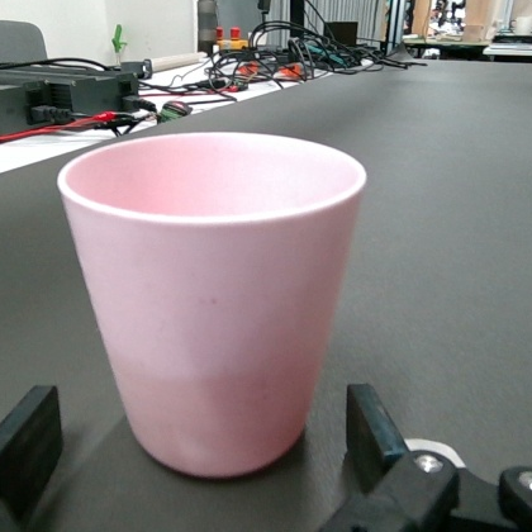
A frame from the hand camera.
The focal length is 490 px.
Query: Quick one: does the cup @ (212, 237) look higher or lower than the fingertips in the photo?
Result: higher
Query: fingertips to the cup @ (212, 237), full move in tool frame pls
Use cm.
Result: right: 0.6 centimetres / up: 6.7 centimetres / back: 6.4 centimetres
